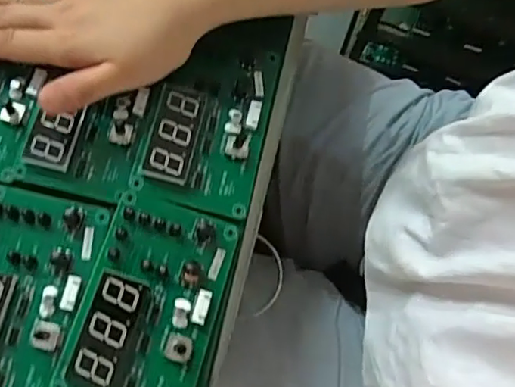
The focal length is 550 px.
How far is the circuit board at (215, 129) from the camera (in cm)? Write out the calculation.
Endpoints: (207, 38), (168, 199)
Actual size ~ 10.8 cm
Size in the image = sqrt((207 - 168)**2 + (199 - 38)**2) = 166 px
Depth = focal length * actual size / size in the image = 550 * 10.8 / 166 = 35.8 cm
